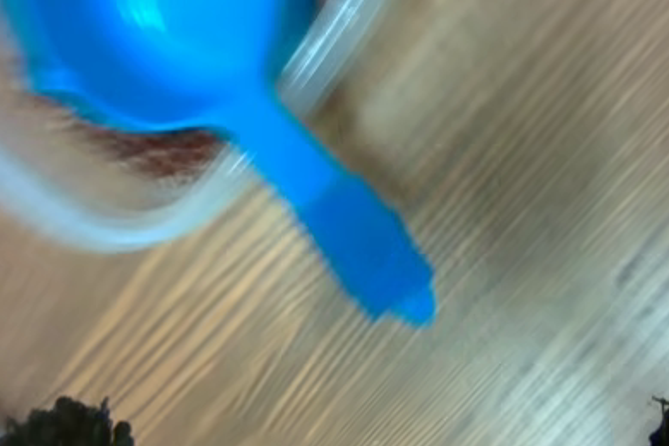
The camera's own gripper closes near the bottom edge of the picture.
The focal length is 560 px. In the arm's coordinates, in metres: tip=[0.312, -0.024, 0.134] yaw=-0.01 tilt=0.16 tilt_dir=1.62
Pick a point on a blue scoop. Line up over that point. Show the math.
Blue scoop: at (160, 11)
Spot straight below the gripper: (389, 277)
Error right in the image: about -0.085 m
Error up in the image: about 0.082 m
Image right, in the arm's axes = (cos(yaw), sin(yaw)) = (cos(-0.01), sin(-0.01)) = (1.000, -0.010)
Image up, in the arm's axes = (-sin(yaw), cos(yaw)) = (0.010, 1.000)
Move = error right * image right + error up * image up = -0.085 * (1.000, -0.010) + 0.082 * (0.010, 1.000) = (-0.084, 0.083) m
New position = tip + move = (0.312, -0.024) + (-0.084, 0.083) = (0.228, 0.059) m
Length of the move = sqrt((-0.084)^2 + 0.083^2) = 0.118 m
Lined up to begin with (within 0.02 m)? 0.118 >= 0.02, so no
